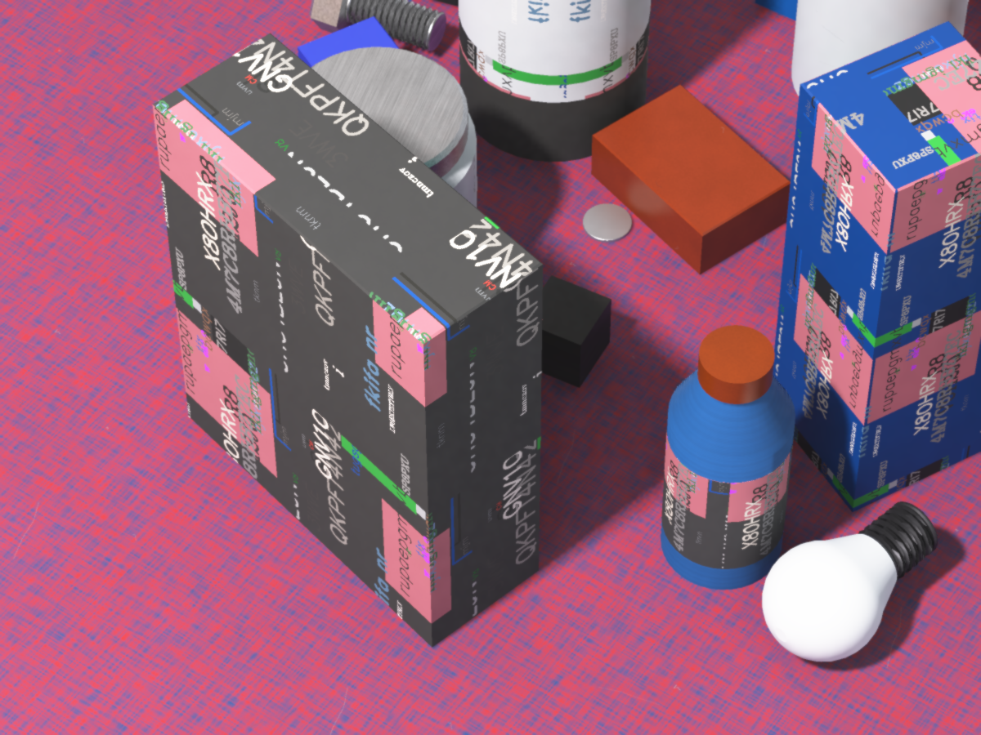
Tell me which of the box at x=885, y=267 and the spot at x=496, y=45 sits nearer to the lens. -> The box at x=885, y=267.
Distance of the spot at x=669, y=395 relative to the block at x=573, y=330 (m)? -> Roughly 0.05m.
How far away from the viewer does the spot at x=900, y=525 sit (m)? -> Roughly 1.41m.
